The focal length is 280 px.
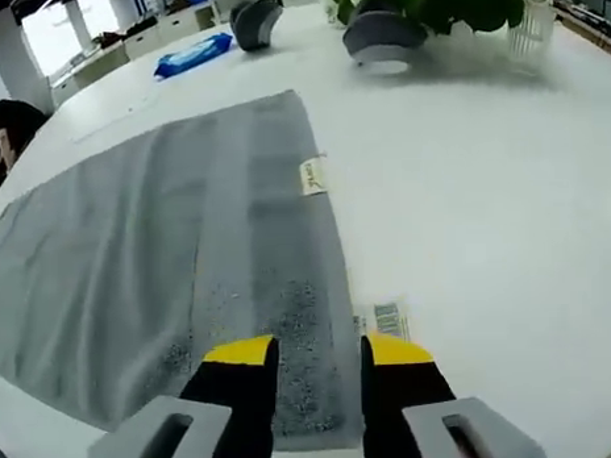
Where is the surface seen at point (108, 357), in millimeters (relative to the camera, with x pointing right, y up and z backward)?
(-146, -97, -153)

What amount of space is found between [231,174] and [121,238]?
0.397 feet

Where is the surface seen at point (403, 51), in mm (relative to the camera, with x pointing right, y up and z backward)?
(127, 228, -292)

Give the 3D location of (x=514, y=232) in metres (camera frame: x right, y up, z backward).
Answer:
(0.150, -0.005, -0.160)

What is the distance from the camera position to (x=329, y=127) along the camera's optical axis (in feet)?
0.85

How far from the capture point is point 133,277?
191 mm

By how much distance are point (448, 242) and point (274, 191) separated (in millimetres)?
135

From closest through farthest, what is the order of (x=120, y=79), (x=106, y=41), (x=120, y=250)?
(x=120, y=250), (x=120, y=79), (x=106, y=41)

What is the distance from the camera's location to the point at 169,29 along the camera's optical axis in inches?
74.13

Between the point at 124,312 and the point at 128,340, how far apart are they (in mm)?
24

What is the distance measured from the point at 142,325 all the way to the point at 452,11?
1.531 feet

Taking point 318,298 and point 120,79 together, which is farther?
point 120,79

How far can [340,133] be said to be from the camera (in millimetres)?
249

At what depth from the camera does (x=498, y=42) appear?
1.252ft

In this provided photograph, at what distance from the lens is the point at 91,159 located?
13.00 inches

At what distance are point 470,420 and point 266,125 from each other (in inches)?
11.35

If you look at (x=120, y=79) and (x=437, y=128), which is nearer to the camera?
(x=437, y=128)

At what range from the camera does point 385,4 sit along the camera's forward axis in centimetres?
30.4

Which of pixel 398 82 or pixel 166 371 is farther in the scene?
pixel 398 82

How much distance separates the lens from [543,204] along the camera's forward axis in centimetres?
16.6

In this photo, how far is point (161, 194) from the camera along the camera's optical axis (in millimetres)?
242

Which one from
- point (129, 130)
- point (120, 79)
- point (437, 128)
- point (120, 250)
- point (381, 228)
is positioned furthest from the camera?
point (120, 79)

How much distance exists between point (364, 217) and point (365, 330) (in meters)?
0.08
